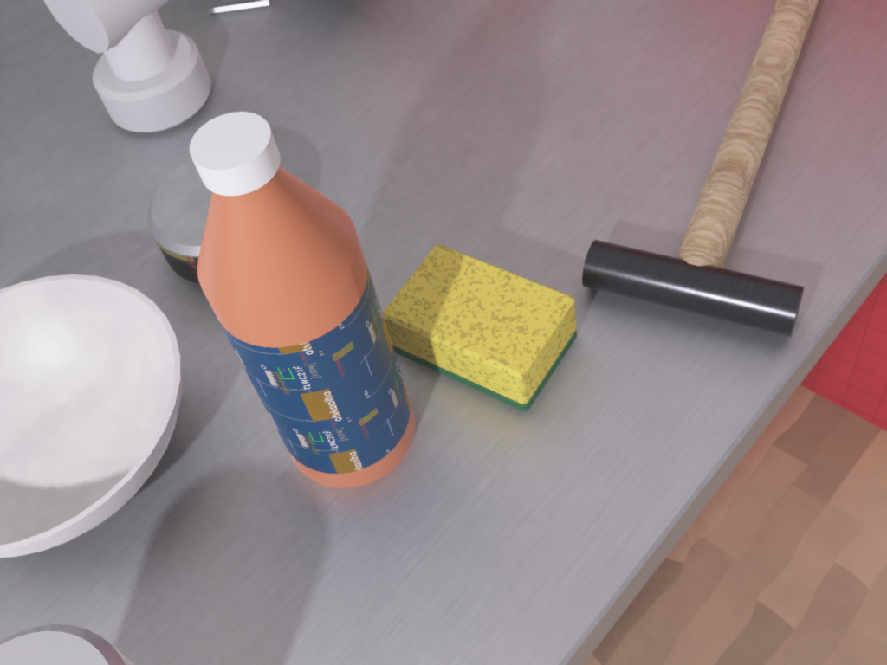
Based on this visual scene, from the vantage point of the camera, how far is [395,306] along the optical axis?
53.3 cm

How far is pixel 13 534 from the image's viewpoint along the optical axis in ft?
1.672

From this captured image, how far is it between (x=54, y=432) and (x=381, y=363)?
209 millimetres

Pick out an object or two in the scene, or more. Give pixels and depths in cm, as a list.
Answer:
- bottle (299, 308): 39.9 cm

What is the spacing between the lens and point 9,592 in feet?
1.656

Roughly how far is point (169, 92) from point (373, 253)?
191 mm

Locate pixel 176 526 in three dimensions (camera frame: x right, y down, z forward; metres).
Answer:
(-0.134, 0.097, 0.513)

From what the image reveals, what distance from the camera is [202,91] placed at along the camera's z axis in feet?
2.283

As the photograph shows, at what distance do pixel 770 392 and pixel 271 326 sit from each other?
0.838 feet

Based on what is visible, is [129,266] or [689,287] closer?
[689,287]

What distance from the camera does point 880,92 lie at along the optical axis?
24.44 inches

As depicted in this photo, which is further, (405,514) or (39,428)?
(39,428)

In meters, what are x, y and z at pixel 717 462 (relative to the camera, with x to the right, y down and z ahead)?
(0.131, 0.062, 0.491)

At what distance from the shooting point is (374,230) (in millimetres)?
613

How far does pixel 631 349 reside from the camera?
21.13 inches

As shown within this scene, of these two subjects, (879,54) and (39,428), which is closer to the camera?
(39,428)

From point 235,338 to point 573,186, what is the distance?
26.5 centimetres

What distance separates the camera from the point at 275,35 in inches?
29.16
